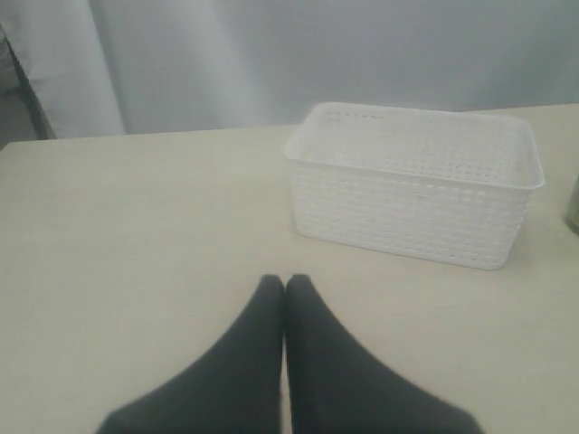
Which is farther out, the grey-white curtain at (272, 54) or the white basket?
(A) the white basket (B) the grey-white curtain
(B) the grey-white curtain
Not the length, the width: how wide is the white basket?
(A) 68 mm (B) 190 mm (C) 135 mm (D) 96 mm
(B) 190 mm
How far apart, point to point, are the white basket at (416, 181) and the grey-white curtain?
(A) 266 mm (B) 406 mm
(B) 406 mm
